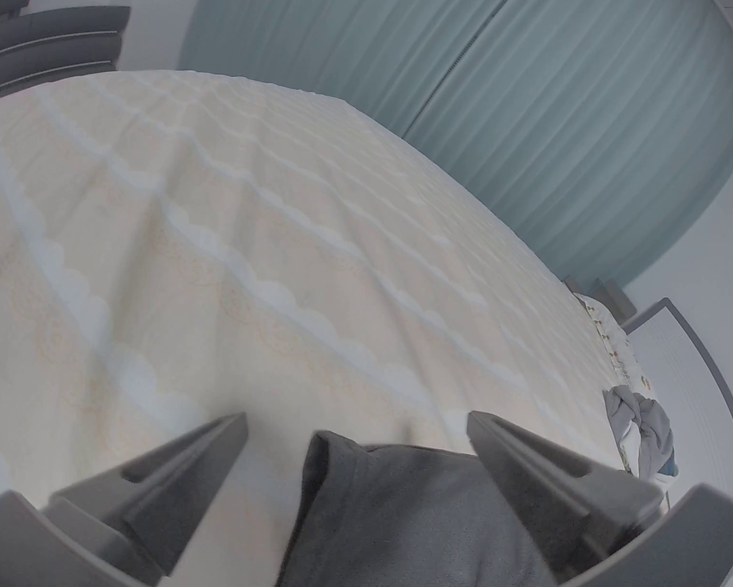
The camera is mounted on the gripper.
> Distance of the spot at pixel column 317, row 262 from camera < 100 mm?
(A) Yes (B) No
B
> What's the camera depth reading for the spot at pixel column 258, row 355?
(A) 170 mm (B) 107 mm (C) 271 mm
B
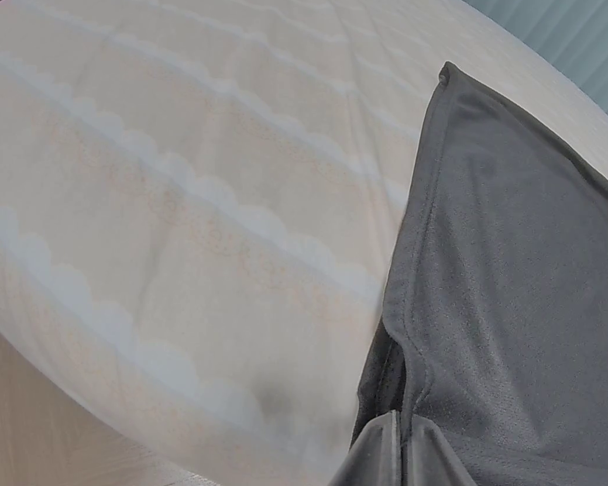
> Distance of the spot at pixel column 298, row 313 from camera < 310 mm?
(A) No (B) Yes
B
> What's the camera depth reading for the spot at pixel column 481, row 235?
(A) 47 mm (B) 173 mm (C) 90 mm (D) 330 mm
B
